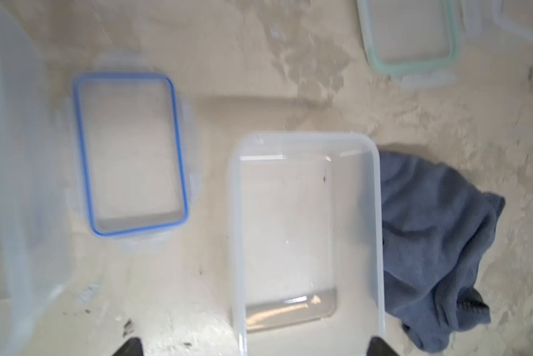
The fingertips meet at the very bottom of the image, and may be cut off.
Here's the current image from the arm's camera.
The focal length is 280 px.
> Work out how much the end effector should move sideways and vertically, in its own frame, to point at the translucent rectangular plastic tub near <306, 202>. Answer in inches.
right 2 inches / down 2 inches
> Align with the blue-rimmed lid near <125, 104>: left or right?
left
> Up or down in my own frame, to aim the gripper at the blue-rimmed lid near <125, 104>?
up
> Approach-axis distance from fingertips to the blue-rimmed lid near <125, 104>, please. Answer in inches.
~7 inches
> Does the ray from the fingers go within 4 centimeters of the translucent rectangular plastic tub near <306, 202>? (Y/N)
N
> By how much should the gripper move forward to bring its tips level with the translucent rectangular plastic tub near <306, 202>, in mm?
~190 millimeters
